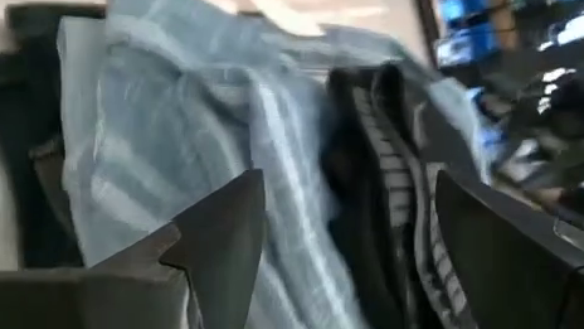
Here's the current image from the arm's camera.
**So is the fabric at (196, 103) left of the fingers, or right of them? Reply in plain English.**
Easy: left.

**Tell me how far into the scene the fabric at (196, 103) sits, measured from the camera. Give it in inches. Reply in plain English.**
Maybe 6.8 inches.

**vertical distance from gripper axis to the fabric at (196, 103) (gripper frame) in inches? Reply in plain English.**
About 0.1 inches up.

